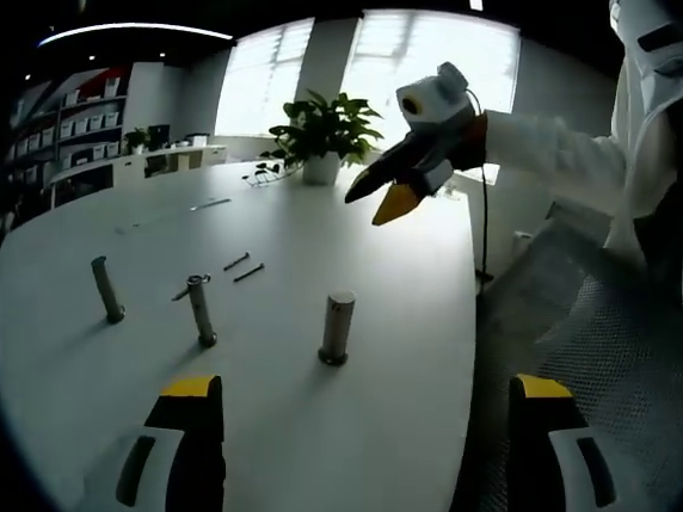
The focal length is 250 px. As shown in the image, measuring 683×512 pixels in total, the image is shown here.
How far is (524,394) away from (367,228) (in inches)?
18.63

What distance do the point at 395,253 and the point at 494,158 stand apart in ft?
0.76

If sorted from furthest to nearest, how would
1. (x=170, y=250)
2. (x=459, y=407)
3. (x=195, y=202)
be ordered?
1. (x=195, y=202)
2. (x=170, y=250)
3. (x=459, y=407)

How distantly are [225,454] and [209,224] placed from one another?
402 mm

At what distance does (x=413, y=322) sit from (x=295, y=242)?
0.23 meters

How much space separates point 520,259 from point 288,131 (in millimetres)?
795

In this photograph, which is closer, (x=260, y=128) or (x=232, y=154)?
(x=260, y=128)

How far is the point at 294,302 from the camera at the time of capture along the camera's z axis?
0.27 m

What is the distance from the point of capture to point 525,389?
0.235 feet

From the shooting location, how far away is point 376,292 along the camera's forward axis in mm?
310

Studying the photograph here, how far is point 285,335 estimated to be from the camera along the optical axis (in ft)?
0.72

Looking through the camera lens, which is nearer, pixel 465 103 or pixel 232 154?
pixel 465 103

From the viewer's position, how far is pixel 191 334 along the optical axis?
0.20 meters

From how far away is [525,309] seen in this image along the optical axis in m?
0.24

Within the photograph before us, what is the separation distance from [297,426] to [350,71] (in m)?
3.07

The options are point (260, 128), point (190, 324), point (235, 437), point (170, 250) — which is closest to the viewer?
point (235, 437)

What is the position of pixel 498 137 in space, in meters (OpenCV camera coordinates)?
(0.181, -0.143, 0.233)

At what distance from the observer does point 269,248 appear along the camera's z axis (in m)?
0.37

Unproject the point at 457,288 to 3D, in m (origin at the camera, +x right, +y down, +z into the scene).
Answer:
(0.176, 0.048, 0.352)

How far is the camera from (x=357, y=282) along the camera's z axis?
1.073 ft

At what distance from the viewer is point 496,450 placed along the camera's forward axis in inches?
5.26

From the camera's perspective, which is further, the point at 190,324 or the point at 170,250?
the point at 170,250

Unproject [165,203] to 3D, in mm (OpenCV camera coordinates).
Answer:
(-441, -136, 511)
